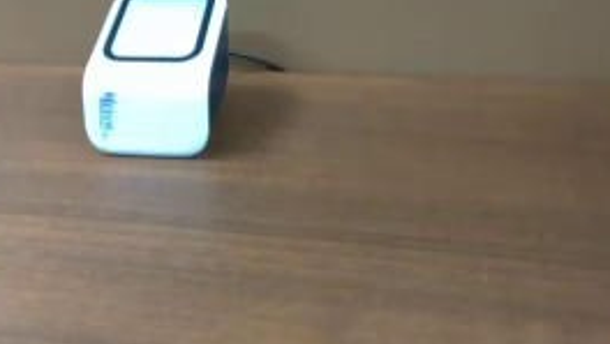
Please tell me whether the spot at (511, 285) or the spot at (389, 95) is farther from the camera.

the spot at (389, 95)

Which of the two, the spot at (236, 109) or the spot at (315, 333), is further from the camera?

the spot at (236, 109)

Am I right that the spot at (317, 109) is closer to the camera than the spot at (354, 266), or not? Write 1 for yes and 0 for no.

0

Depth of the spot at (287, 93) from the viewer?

60.8cm

